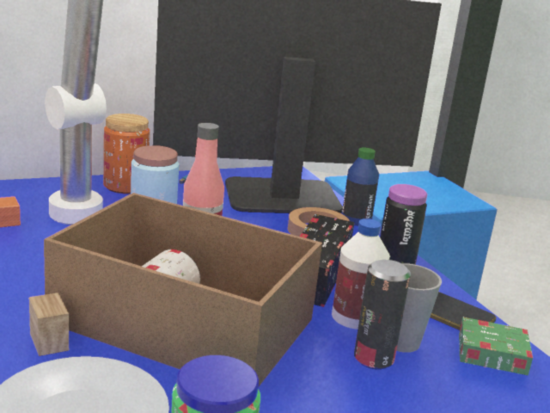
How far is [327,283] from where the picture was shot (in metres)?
1.056

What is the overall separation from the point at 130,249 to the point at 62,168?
8.92 inches

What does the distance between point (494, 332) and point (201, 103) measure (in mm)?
674

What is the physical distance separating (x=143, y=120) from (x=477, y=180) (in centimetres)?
299.9

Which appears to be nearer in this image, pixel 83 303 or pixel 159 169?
pixel 83 303

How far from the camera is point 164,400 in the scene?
80.2 centimetres

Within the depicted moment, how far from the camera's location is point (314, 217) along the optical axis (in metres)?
1.215

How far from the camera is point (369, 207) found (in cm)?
135.5

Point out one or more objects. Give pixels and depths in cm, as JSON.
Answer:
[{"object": "jar", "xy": [122, 148], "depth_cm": 135.5}, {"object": "box", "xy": [495, 346], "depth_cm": 95.9}]

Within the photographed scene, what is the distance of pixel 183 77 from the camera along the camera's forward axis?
1.335 meters

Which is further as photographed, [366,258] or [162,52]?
[162,52]

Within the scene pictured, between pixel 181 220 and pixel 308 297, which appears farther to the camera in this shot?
pixel 181 220

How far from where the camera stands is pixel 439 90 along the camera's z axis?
290.3 cm

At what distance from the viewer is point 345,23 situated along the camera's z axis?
1342 millimetres

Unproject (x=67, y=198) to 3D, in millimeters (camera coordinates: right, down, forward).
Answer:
(-353, -14, 1243)

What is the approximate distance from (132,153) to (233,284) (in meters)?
0.423

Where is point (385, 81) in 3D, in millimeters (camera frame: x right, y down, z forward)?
(211, -239, 1396)

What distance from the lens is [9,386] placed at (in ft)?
2.629
